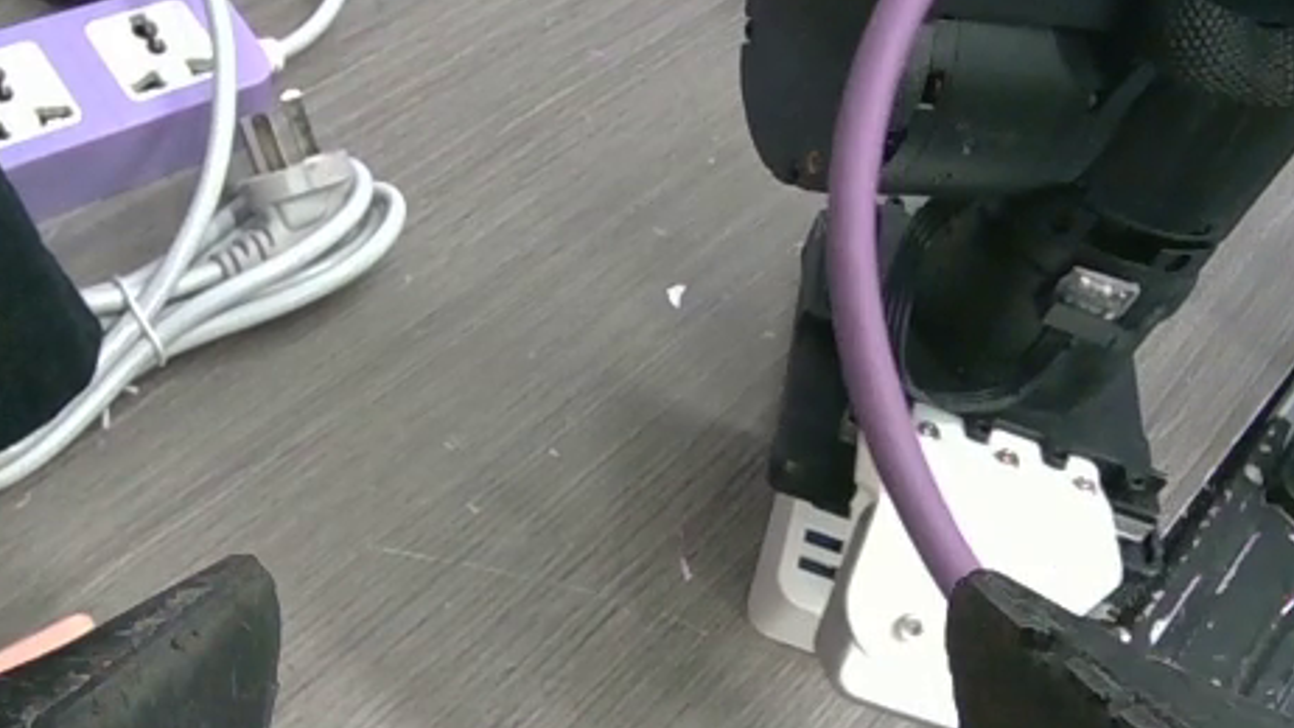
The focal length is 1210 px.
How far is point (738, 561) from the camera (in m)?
0.403
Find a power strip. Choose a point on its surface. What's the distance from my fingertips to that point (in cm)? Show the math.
Where the fingertips would meet: pixel (609, 585), depth ≈ 14.9 cm
Power strip: pixel (82, 82), depth ≈ 36.8 cm
Ahead = object depth - fingertip depth = 36.8 - 14.9 = 21.9 cm
Right of the fingertips ≈ -16.5 cm
Down from the fingertips ≈ -12.7 cm
Straight-line distance = √(ahead² + right² + down²) = √(21.9² + (-16.5)² + (-12.7)²) = 30.2 cm
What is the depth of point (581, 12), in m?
0.485
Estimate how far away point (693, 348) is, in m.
0.433
